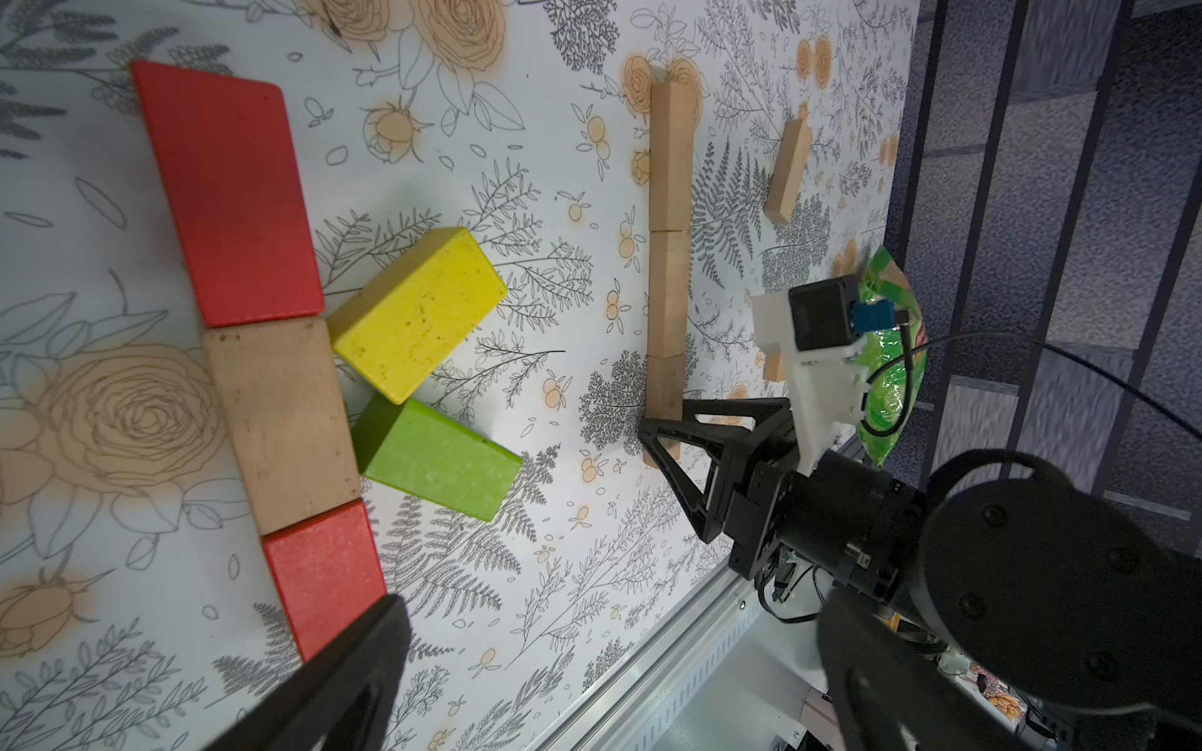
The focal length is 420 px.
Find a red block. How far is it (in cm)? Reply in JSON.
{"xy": [215, 118], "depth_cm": 10.5}
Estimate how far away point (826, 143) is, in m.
0.42
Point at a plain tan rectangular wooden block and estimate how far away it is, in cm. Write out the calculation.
Pixel: (273, 373)
Endpoints: (260, 323), (314, 514)
Apparent size = sqrt((314 - 260)^2 + (514 - 323)^2) = 198 px
Real size: about 5.8 cm
Distance from the camera = focal length * real size / apparent size = 420 * 5.8 / 198 = 12.3 cm
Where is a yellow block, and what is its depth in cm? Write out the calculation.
Pixel: (398, 326)
Endpoints: (356, 369), (479, 246)
Apparent size = sqrt((479 - 356)^2 + (369 - 246)^2) = 174 px
Real size: about 5.8 cm
Distance from the camera = focal length * real size / apparent size = 420 * 5.8 / 174 = 14.0 cm
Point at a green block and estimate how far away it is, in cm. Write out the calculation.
Pixel: (419, 452)
Endpoints: (357, 422), (504, 496)
Apparent size = sqrt((504 - 357)^2 + (496 - 422)^2) = 165 px
Real size: about 6.4 cm
Distance from the camera = focal length * real size / apparent size = 420 * 6.4 / 165 = 16.3 cm
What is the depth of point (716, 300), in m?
0.33
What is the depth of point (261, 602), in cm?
15.5
